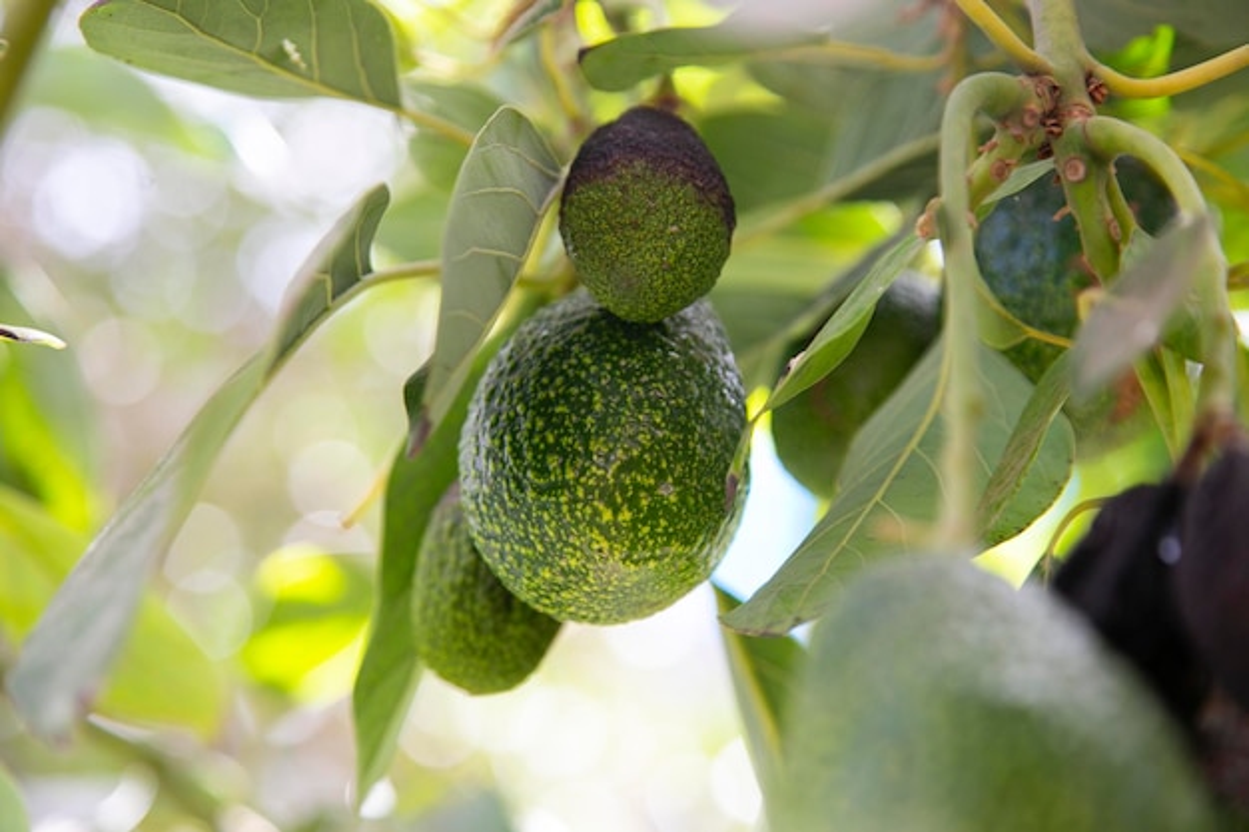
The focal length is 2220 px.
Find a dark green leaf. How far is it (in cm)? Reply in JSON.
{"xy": [900, 487], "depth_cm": 53.3}
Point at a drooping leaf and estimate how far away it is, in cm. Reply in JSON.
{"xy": [168, 499], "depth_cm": 45.3}
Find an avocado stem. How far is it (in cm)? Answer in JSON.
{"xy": [966, 296], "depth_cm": 42.7}
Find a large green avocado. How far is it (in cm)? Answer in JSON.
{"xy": [603, 459], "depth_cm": 54.9}
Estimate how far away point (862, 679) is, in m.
0.399
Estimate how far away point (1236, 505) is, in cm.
40.3
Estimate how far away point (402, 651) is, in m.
0.678
